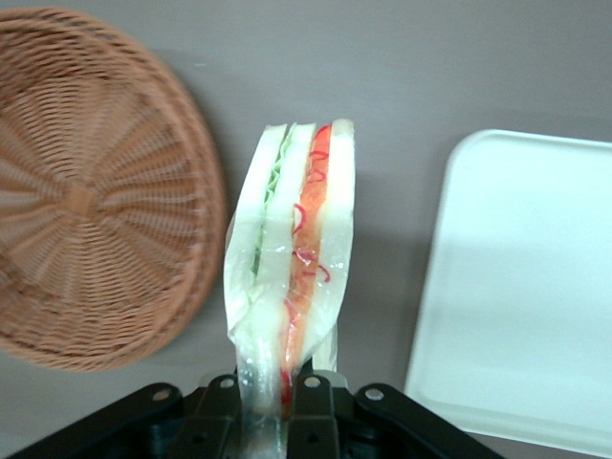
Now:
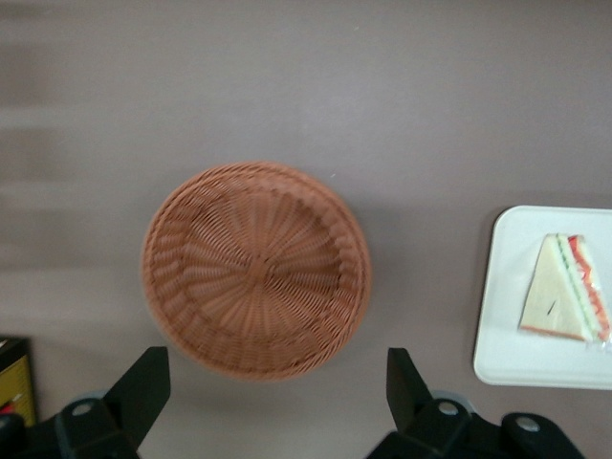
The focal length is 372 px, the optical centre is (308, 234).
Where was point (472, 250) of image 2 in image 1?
[412, 202]
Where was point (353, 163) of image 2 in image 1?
[229, 46]
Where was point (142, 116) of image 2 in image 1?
out of view
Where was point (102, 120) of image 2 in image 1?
out of view
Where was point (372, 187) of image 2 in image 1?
[257, 88]
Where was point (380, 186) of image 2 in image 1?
[268, 87]
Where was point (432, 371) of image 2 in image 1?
hidden
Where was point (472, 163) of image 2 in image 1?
[418, 57]
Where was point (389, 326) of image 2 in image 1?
hidden
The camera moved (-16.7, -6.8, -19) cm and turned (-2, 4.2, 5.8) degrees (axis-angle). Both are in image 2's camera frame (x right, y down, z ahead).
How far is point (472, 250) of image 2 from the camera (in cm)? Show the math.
In image 1: (412, 202)
Lens distortion: small
Corrected for the turn = (412, 202) rotated by (2, -4.2, -5.8) degrees = (379, 181)
Disparity in x = 379 - 472 = -93 px
Pixels from centre = 379 - 308 = 71 px
Depth = (focal length * move right - pixels from centre * move ahead) / disparity = (372 * (-16.7) - 71 * (-19)) / (-93) = (-6212.4 - (-1349)) / (-93) = -4863.4 / (-93) = 52.3 cm
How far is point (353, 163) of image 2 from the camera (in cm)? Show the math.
In image 1: (229, 46)
Lens distortion: small
Corrected for the turn = (229, 46) rotated by (2, -4.2, -5.8) degrees = (178, 36)
Disparity in x = 178 - 353 = -175 px
Pixels from centre = 178 - 308 = -130 px
Depth = (focal length * move right - pixels from centre * move ahead) / disparity = (372 * (-16.7) - (-130) * (-19)) / (-175) = (-6212.4 - 2470) / (-175) = -8682.4 / (-175) = 49.6 cm
